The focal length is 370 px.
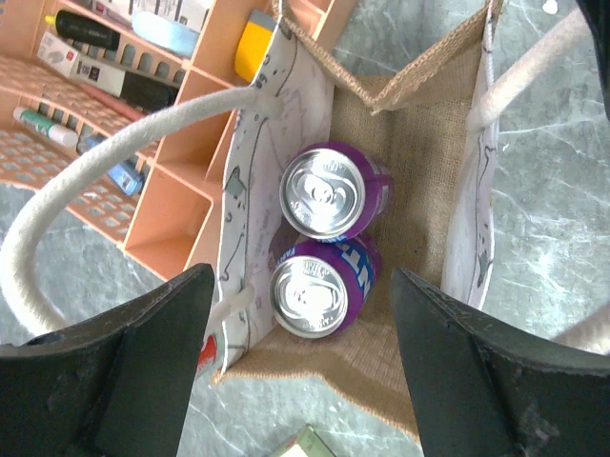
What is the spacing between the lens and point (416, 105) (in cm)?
30.2

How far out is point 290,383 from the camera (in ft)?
1.258

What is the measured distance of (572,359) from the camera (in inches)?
2.52

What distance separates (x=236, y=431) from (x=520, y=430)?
0.422 m

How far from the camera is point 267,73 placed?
0.637ft

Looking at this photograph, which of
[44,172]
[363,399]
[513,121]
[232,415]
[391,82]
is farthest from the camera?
[232,415]

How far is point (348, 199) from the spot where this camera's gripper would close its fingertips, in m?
0.087

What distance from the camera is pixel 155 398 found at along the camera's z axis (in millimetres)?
99

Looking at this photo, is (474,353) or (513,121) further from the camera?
(513,121)

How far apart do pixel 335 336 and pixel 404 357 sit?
0.123 m

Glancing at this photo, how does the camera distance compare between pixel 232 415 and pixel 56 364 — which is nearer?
pixel 56 364

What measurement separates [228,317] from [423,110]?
22.3 centimetres

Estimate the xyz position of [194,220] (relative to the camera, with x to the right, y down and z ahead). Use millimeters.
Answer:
(-114, -11, 390)

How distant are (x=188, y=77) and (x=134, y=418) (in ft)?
0.827

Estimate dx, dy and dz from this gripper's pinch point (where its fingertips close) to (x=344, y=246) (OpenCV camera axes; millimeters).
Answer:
(26, -9, 105)

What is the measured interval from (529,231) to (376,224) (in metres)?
0.121

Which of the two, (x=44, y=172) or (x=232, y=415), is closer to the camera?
(x=44, y=172)

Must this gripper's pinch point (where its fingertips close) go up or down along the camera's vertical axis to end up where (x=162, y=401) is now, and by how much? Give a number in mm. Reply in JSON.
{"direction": "down", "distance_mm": 29}

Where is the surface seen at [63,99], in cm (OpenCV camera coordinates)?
(-21.7, -11.9, 33.3)

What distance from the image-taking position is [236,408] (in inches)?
16.16

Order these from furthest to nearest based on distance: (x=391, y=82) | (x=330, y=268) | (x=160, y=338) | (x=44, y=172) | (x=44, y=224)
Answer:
(x=44, y=172) → (x=330, y=268) → (x=391, y=82) → (x=44, y=224) → (x=160, y=338)

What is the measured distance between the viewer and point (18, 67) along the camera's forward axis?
37.0cm

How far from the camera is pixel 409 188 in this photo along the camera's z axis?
31.8 centimetres

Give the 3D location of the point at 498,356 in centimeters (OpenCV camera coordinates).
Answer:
(3.5, 2.3, 6.7)

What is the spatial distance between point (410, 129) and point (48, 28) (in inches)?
16.04

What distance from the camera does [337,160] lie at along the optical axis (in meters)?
0.222

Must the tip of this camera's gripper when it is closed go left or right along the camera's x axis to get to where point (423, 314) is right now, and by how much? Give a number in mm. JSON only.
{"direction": "right", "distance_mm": 34}
